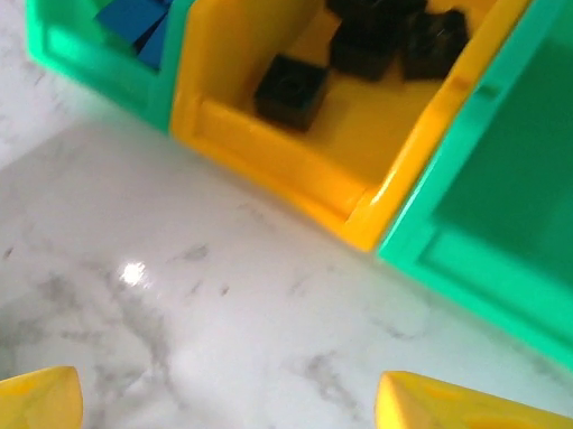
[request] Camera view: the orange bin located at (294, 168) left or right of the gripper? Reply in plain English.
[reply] Hmm, right.
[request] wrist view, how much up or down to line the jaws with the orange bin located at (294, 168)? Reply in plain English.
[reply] 1.0 centimeters up in the wrist view.
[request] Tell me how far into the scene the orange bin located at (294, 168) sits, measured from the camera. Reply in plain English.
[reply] Depth: 20.2 centimeters.
